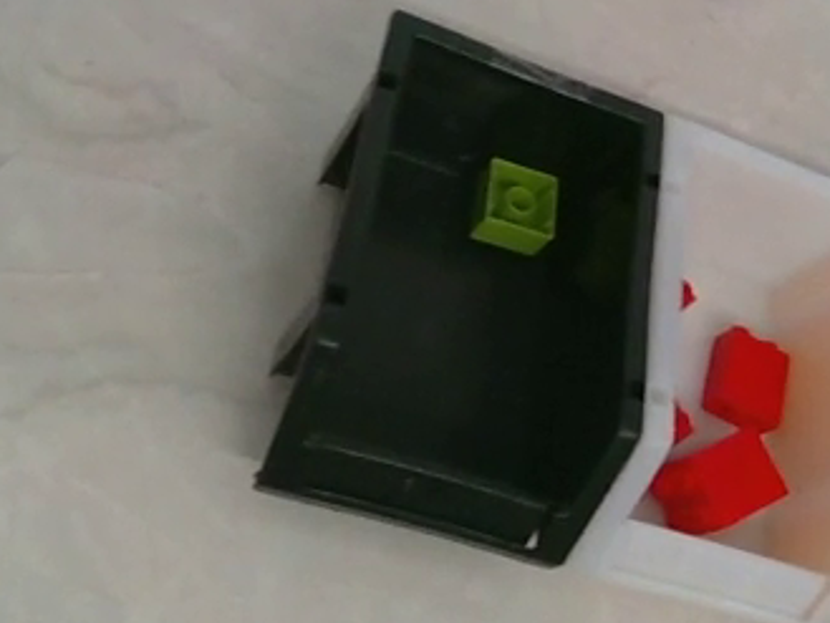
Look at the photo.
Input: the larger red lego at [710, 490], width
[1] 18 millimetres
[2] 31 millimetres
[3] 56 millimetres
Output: 2
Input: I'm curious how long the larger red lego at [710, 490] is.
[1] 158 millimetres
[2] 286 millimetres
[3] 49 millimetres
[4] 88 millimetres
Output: 3
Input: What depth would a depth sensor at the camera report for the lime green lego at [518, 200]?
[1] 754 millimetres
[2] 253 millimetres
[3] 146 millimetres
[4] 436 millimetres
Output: 4
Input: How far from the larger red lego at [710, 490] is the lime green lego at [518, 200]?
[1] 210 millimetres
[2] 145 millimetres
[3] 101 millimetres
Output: 2
